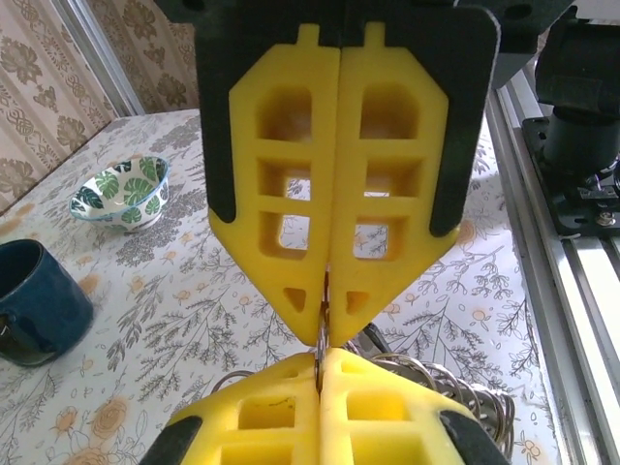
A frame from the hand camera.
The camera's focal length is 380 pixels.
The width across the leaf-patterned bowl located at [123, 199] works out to 117 mm.
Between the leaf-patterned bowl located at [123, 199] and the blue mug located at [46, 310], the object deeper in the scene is the leaf-patterned bowl.
